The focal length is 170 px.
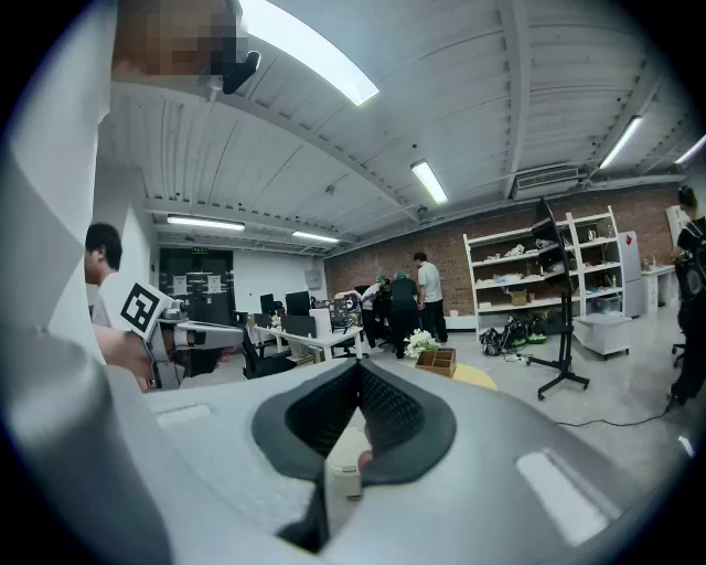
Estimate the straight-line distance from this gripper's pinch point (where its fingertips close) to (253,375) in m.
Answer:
2.032

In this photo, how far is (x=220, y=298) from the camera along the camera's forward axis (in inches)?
137.94

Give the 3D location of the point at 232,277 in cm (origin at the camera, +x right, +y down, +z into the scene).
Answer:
(-329.4, -0.6, 380.1)

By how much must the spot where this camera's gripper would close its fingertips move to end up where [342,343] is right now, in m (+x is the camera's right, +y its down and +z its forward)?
(-0.213, 0.957, 2.332)

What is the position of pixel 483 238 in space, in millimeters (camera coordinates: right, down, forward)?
(2292, -703, 2546)

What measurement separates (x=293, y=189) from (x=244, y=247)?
2.473 meters

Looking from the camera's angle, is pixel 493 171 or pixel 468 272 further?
pixel 468 272

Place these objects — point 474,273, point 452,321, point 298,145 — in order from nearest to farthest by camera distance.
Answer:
point 298,145
point 474,273
point 452,321

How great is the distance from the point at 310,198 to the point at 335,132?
1.365 metres

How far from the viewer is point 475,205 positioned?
3.070m

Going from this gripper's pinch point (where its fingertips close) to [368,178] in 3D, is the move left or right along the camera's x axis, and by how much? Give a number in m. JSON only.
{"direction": "right", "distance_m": 0.176}

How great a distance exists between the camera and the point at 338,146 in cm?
165.5

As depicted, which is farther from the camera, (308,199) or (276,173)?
(308,199)

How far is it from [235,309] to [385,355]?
151.63 inches

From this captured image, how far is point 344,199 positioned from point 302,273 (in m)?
3.281

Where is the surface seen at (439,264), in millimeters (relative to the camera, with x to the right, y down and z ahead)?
(1939, -317, 3664)

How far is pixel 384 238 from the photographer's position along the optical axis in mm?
4434

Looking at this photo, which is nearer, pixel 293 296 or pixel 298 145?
pixel 298 145

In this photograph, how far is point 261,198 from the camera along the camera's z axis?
7.792 feet

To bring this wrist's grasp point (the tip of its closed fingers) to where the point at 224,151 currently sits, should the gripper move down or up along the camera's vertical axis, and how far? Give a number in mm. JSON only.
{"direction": "up", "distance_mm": 1472}

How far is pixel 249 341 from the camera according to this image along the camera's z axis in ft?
5.017

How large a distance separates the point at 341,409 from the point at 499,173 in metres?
3.778

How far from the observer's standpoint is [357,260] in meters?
5.161

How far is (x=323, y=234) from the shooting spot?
380.1 centimetres

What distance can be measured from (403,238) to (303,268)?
11.001 ft

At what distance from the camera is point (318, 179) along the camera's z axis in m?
2.209

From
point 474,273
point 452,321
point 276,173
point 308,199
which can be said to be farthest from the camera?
point 452,321
